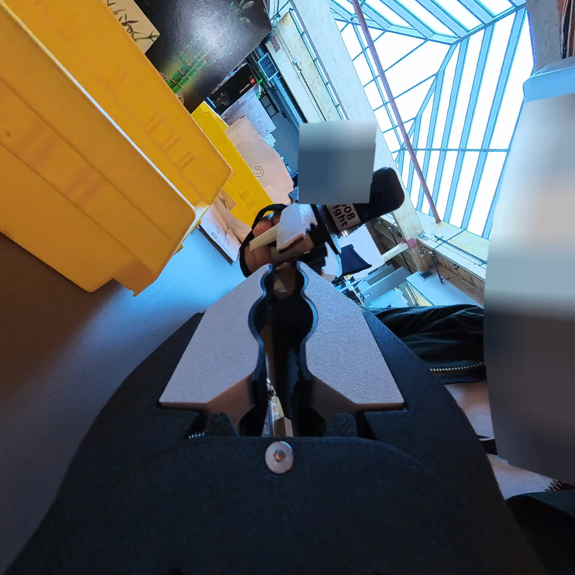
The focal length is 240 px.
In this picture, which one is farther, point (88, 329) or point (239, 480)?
point (88, 329)

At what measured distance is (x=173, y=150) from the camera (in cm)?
28.8

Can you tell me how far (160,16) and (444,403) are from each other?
473 mm

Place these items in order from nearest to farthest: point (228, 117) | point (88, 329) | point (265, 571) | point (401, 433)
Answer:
point (265, 571)
point (401, 433)
point (88, 329)
point (228, 117)

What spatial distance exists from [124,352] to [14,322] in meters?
0.056

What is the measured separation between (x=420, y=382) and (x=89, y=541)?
0.254 ft

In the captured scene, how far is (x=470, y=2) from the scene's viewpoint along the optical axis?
4.075 m

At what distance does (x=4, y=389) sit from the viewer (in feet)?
0.352

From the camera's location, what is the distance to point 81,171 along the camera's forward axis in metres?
0.121

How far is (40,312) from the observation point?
0.135 m

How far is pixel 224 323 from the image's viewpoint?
0.295ft

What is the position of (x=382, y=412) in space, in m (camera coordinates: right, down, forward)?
(0.024, 0.032, 0.062)

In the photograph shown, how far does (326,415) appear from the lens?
2.92 inches

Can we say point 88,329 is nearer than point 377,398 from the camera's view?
No

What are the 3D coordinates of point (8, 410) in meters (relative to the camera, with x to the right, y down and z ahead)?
(-0.121, 0.053, 0.105)

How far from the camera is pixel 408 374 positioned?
7.1cm

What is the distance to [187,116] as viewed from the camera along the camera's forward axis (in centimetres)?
27.6

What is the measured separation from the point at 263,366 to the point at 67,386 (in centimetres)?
12.2

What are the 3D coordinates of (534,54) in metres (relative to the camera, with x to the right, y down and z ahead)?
(1.870, -1.760, 1.841)

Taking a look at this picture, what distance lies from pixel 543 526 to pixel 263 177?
2.299 feet

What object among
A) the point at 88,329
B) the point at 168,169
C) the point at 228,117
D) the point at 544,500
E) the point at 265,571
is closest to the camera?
the point at 265,571

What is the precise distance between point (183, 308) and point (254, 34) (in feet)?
1.440

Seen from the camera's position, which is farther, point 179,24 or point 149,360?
point 179,24
